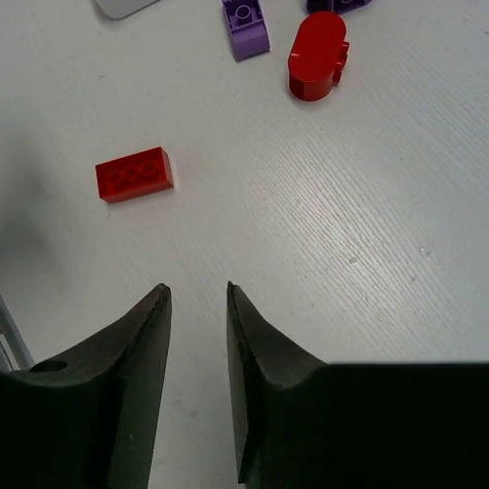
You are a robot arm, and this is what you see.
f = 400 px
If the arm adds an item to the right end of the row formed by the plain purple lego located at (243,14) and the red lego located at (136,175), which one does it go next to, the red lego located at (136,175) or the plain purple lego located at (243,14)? The plain purple lego
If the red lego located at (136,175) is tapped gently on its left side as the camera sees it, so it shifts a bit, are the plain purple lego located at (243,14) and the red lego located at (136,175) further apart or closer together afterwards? Closer together
